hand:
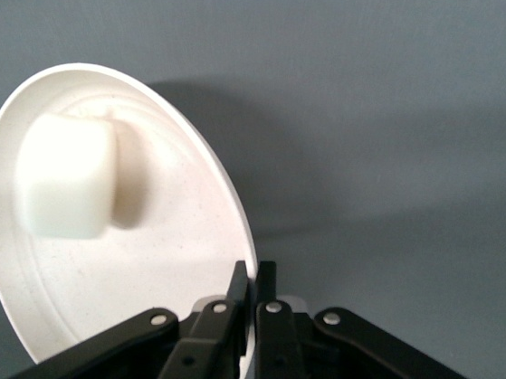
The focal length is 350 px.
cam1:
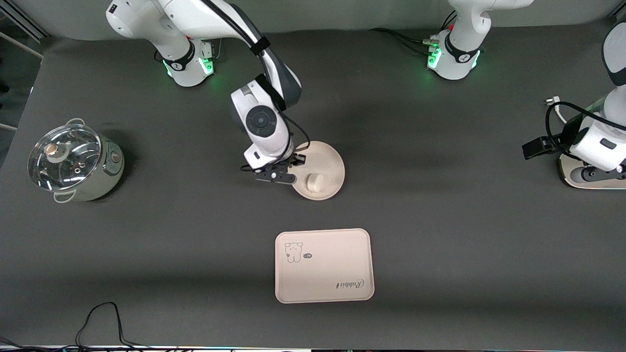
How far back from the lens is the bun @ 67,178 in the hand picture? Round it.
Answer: Approximately 19 centimetres.
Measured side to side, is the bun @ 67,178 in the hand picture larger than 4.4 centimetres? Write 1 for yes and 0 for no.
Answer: 1
